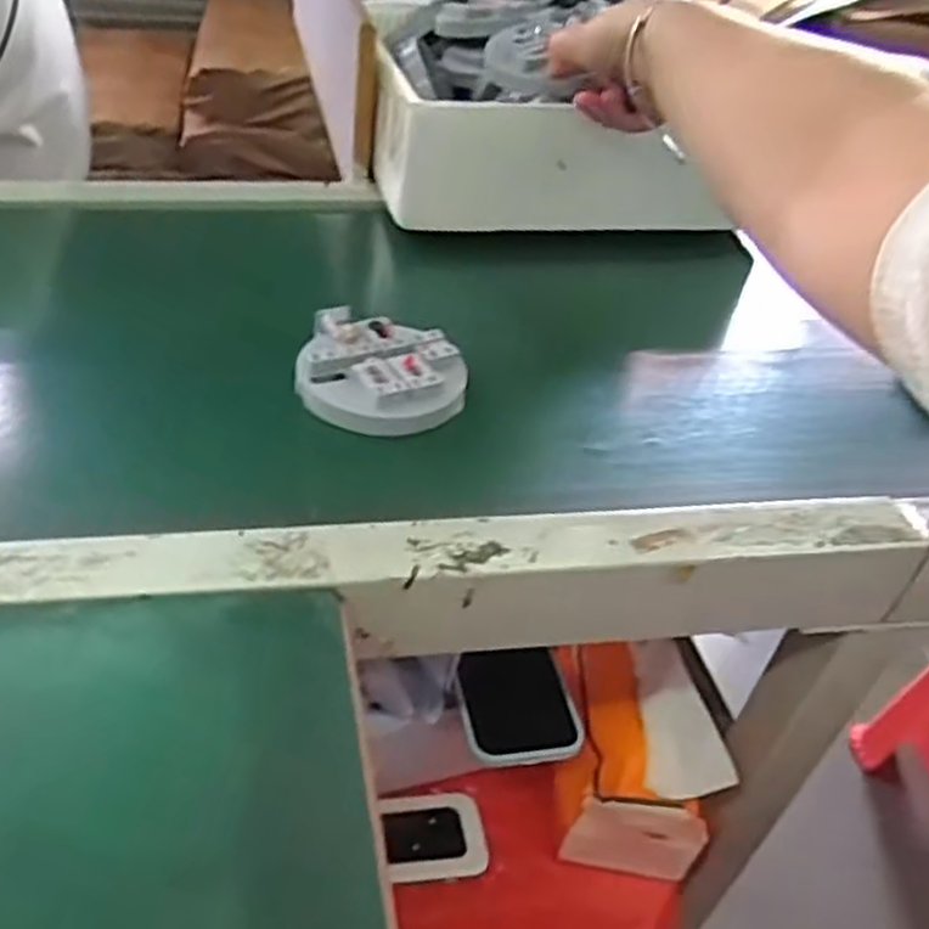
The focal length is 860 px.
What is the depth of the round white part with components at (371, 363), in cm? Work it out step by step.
Opposite edges: (294, 371), (467, 371)
True size ≈ 10.7 cm
Apparent size = 467 - 294 = 173 px
Distance = focal length × true size / apparent size = 860 × 10.7 / 173 = 53.2 cm
